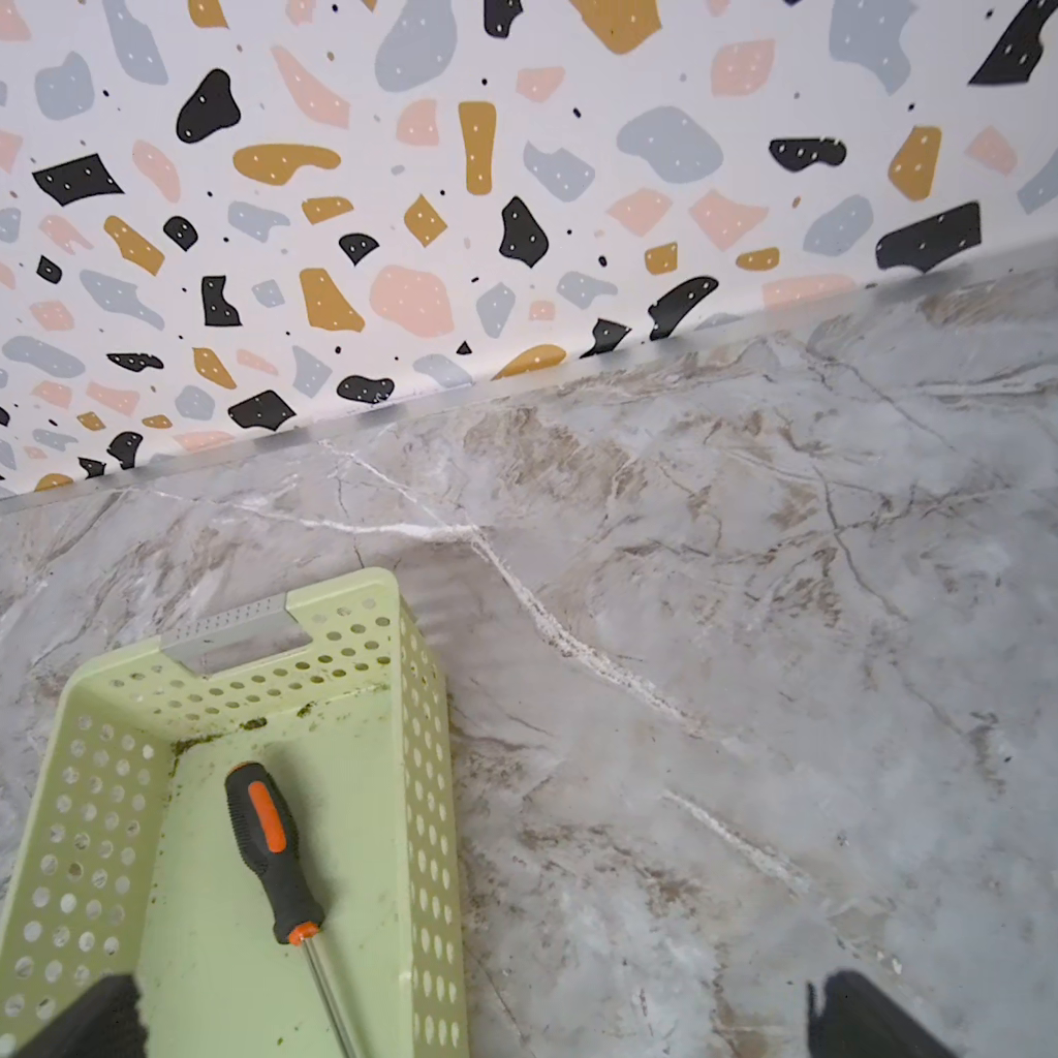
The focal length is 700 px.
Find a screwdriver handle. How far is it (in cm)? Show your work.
Position in the image: (265, 829)
Edge pixels: (243, 764), (302, 942)
Apparent size = sqrt((302 - 243)^2 + (942 - 764)^2) = 188 px
Physical size: about 9.4 cm
Distance = focal length * physical size / apparent size = 700 * 9.4 / 188 = 35.0 cm
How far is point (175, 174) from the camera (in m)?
0.441
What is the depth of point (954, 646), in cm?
31.5
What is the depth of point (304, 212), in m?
0.454
